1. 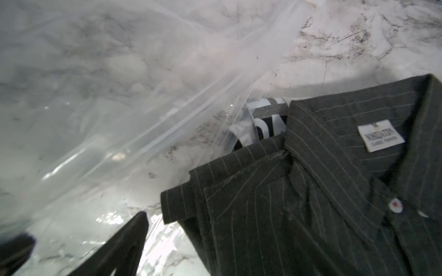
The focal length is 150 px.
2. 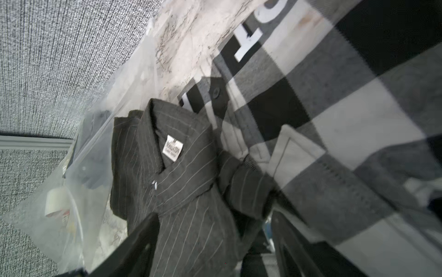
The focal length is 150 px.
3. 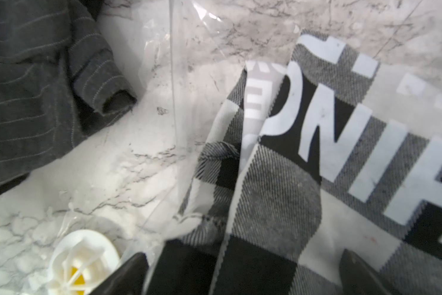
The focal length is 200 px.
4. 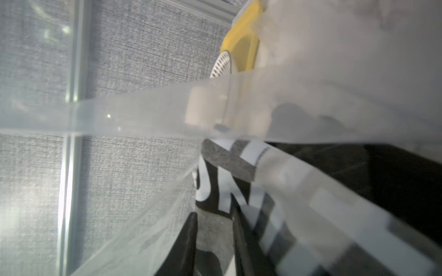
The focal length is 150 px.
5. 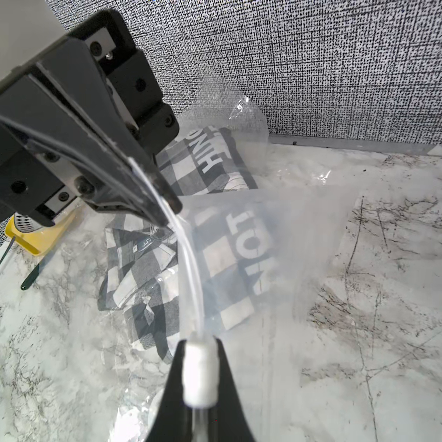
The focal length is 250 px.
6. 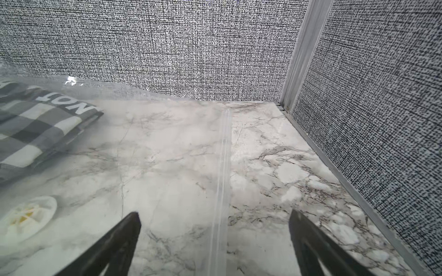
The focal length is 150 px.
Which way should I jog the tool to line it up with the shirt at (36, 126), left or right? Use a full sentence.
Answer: With respect to the fingers, the shirt at (36, 126) is located on the left.
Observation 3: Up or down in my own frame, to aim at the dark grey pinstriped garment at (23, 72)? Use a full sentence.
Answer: For pointing at the dark grey pinstriped garment at (23, 72), the required shift in the wrist image is up.
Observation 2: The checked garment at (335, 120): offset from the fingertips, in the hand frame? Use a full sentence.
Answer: The fingertips will meet the checked garment at (335, 120) after a gripper-frame move of 7.2 cm right, 5.3 cm up and 2.5 cm forward.
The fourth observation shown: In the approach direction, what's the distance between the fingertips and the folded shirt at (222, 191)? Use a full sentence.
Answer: Along the gripper's pointing direction, the folded shirt at (222, 191) lies ahead of the fingertips by 0.7 cm.
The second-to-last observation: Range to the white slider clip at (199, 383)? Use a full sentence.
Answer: The camera sees the white slider clip at (199, 383) at a depth of 7.1 cm.
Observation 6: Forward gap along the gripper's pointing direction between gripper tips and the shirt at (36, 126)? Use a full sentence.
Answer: In the gripper's forward direction, the gap from the tips to the shirt at (36, 126) measures 16.1 cm.
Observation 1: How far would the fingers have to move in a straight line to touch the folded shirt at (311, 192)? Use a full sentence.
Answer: The Euclidean distance from the gripper fingertips to the folded shirt at (311, 192) is 8.0 cm.
